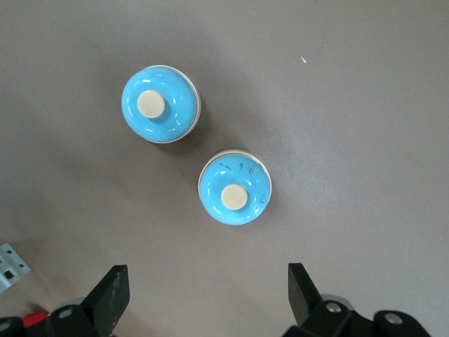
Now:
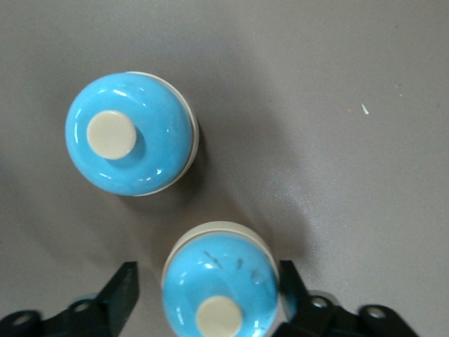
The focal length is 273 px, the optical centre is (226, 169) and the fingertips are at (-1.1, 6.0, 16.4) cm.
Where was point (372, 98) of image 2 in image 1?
[307, 51]
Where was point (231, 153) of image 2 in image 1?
[222, 106]
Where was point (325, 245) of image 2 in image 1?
[293, 153]
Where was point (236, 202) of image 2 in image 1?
[232, 136]
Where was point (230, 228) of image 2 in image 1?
[232, 151]
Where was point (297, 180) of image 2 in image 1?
[268, 114]
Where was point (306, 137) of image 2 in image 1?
[268, 85]
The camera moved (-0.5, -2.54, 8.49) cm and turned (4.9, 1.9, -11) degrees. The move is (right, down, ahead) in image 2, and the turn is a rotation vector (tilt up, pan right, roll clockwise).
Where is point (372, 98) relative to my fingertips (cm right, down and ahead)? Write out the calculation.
In image 1: (307, 51)
Lens distortion: small
With the camera's turn undone = (307, 51) rotated by (-4.9, -1.9, 11) degrees = (313, 95)
Disparity in x = 313 - 372 = -59 px
Pixels from centre = 313 - 226 = 87 px
Depth = (focal length * move right - pixels from centre * move ahead) / disparity = (273 * (-0.5) - 87 * 8.49) / (-59) = (-136.5 - 738.63) / (-59) = -875.13 / (-59) = 14.8 cm
Right of the camera ~ 8.1 cm
Down from the camera ~ -3.9 cm
From the fingertips = (right, down, depth) - fingertips = (8.1, -3.9, 14.8) - (-1.1, 6.0, 16.4) = (9.2, -9.9, -1.6) cm
Would closing now pinch that exact spot? no
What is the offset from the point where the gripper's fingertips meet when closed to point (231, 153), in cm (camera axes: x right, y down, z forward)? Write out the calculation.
In image 1: (222, 106)
Lens distortion: small
With the camera's turn undone = (222, 106) rotated by (-4.9, -1.9, 11) degrees = (223, 130)
Disparity in y = 130 - 153 = -23 px
Pixels from centre = 130 - 169 = -39 px
Depth = (focal length * move down - pixels from centre * move ahead) / disparity = (273 * (-2.54) - (-39) * 8.49) / (-23) = (-693.42 - (-331.11)) / (-23) = -362.31 / (-23) = 15.8 cm
Right of the camera = (x - centre x) * depth / focal length = (231 - 226) * 15.8 / 273 = 0.3 cm
Down from the camera = (y - centre y) * depth / focal length = (153 - 169) * 15.8 / 273 = -0.9 cm
From the fingertips = (right, down, depth) - fingertips = (0.3, -0.9, 15.8) - (-1.1, 6.0, 16.4) = (1.4, -6.9, -0.6) cm
Would closing now pinch that exact spot? no
